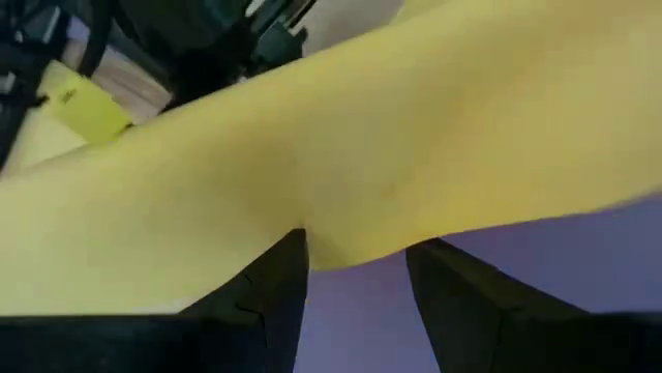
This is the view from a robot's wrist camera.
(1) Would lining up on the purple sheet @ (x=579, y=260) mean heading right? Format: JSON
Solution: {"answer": true}
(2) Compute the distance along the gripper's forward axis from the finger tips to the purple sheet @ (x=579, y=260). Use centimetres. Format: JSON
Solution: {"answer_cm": 2.8}
